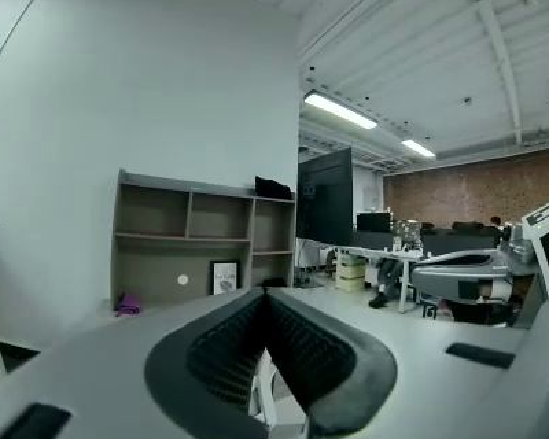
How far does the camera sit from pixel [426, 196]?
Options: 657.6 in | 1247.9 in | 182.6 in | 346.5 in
182.6 in
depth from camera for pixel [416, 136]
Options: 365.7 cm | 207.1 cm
365.7 cm
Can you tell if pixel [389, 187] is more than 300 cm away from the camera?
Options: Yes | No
Yes
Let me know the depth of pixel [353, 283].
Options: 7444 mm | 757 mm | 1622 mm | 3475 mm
3475 mm
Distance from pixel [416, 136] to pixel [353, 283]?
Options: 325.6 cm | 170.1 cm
325.6 cm
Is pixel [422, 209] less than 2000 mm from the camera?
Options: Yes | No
No
